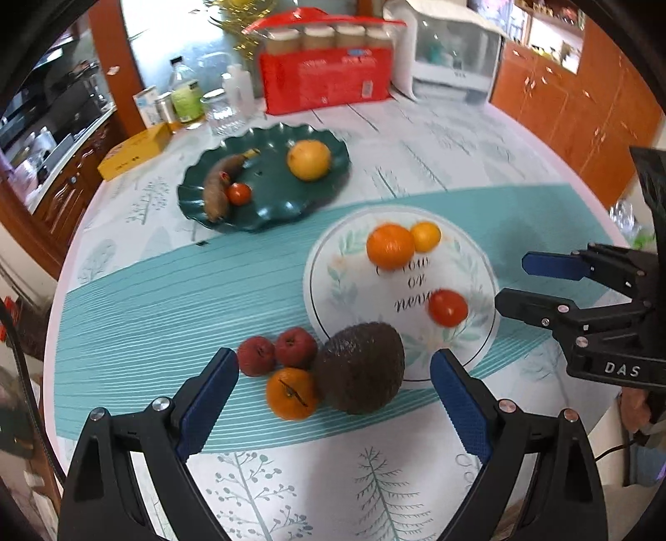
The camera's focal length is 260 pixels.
From the viewpoint of this photo, the round white printed plate at (354, 287) is 9.5 in away.
Between the surface at (229, 301) and the dark brown rough avocado at (360, 368), the more distant from the lens is the surface at (229, 301).
Along the camera's viewing axis, the surface at (513, 375) is 7.4 in out.
The depth of the surface at (407, 86) is 18.2 in.
The estimated depth of the surface at (201, 126) from the camera is 18.6 in.
Measured from the camera, the farther of the surface at (209, 216) and the surface at (176, 162) is the surface at (176, 162).
The distance between the camera and the surface at (373, 246) comes out to 9.1 in.
